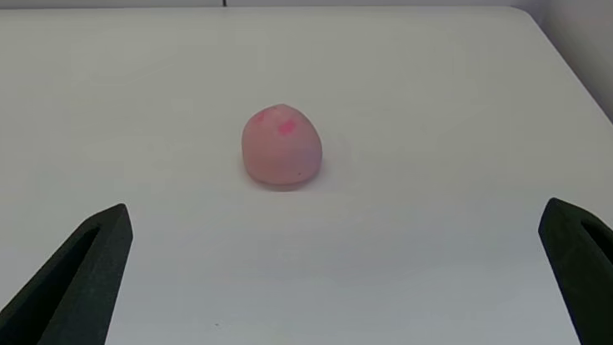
<question>Ignore everything else; how wide is the peach located at (281, 147) (cm)? Format: JSON</question>
<answer>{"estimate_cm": 5.9}</answer>
